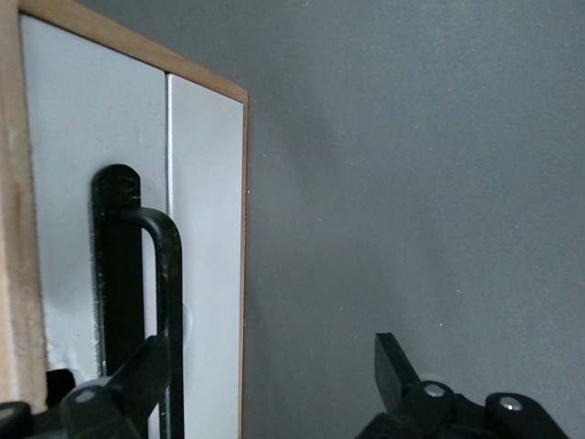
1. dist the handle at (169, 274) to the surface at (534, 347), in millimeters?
My estimate is 281 mm.
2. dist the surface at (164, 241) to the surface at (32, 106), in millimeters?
My estimate is 71 mm.
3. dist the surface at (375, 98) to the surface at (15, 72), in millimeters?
My estimate is 233 mm.
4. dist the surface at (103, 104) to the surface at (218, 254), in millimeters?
My estimate is 146 mm.
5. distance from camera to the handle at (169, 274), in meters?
Close to 0.163 m.
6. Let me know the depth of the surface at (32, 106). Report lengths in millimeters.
It's about 128 mm away.
